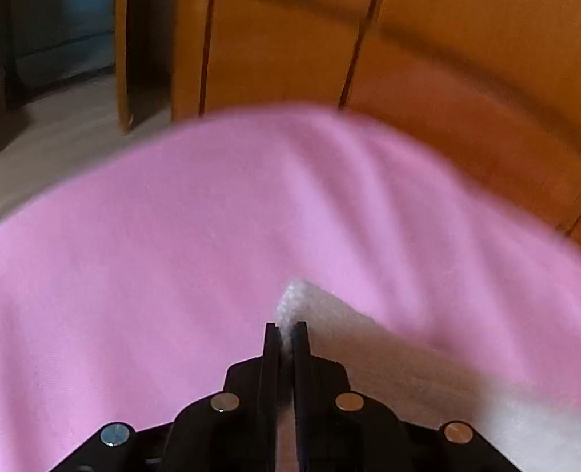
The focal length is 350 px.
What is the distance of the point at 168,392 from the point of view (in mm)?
169

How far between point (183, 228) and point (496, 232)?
1.056 feet

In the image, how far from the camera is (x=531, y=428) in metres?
0.178

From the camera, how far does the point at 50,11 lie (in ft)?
4.323

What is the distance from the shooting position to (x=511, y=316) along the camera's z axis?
0.264 metres

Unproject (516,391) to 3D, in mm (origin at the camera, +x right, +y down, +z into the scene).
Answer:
(163, 108, 195)

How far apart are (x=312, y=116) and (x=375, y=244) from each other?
21.2cm

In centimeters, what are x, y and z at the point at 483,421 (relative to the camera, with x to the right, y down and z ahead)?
(12.5, 11.6, 17.7)

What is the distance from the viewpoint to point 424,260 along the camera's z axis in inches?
11.28

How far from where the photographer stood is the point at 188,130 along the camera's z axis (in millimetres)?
337

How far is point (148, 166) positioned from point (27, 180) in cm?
125.8

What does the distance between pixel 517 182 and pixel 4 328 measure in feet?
1.831

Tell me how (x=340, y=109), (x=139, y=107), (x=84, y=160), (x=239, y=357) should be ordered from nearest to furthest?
(x=239, y=357) → (x=340, y=109) → (x=84, y=160) → (x=139, y=107)

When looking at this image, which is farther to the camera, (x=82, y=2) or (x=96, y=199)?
(x=82, y=2)

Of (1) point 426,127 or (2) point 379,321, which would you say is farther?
(1) point 426,127

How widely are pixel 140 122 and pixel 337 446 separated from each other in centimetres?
165.3

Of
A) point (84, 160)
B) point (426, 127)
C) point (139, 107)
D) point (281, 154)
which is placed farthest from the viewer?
point (139, 107)

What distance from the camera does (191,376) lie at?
0.584ft

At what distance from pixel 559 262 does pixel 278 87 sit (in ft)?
1.739

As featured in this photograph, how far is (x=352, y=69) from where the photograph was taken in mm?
496

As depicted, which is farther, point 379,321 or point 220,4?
point 220,4

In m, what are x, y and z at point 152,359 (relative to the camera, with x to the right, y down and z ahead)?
(-0.078, 0.069, 0.179)

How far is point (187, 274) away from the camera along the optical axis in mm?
222
